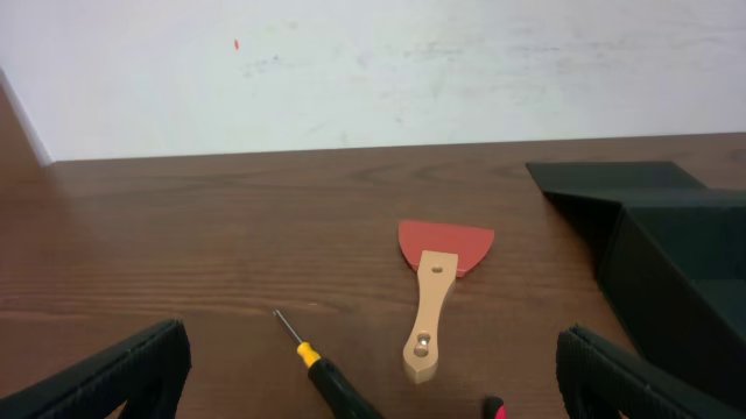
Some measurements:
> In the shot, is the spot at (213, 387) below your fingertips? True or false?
True.
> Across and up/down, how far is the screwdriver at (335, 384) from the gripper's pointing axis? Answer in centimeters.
Left 2.6 cm, down 14.0 cm.
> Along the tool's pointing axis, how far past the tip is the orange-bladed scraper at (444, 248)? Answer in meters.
0.240 m.
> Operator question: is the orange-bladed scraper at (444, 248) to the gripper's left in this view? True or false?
False.
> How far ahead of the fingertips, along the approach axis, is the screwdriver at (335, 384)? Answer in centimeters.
10.1 cm.
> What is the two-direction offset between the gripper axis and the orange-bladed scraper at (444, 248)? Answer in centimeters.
Right 6.6 cm, down 12.0 cm.
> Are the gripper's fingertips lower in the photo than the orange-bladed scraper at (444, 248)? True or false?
True.
